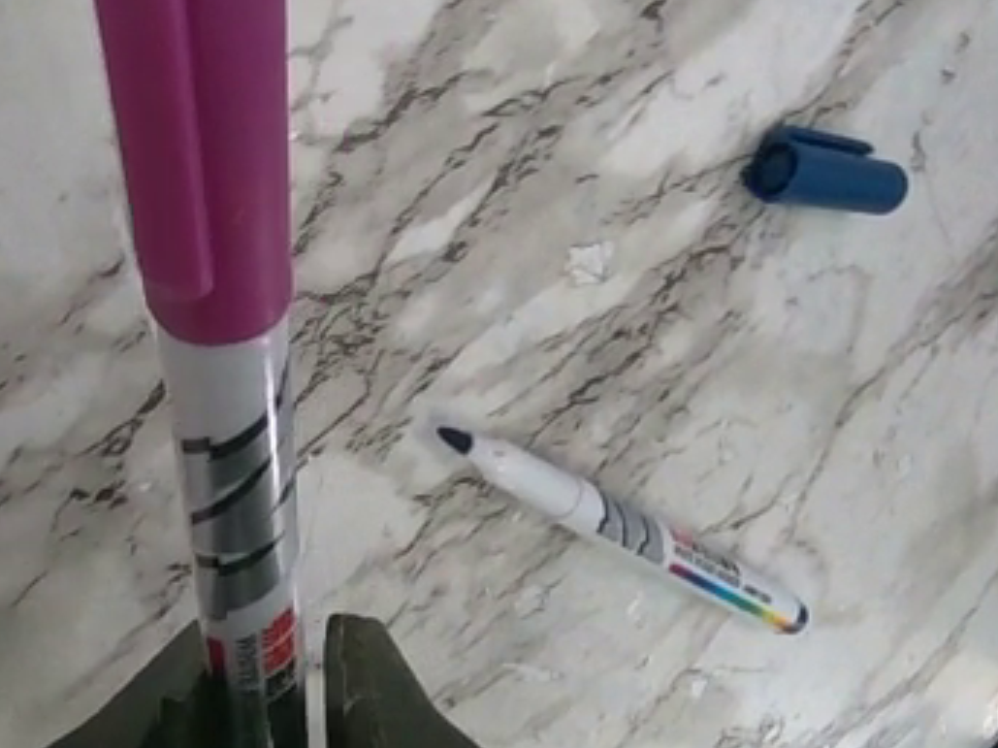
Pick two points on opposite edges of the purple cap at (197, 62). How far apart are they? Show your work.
Real span ≈ 1.0 cm
Endpoints: (107, 65), (284, 60)
Apparent span = sqrt((284 - 107)^2 + (65 - 60)^2) = 177 px
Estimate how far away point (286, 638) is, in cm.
11.2
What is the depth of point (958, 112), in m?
0.25
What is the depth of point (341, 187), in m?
0.17
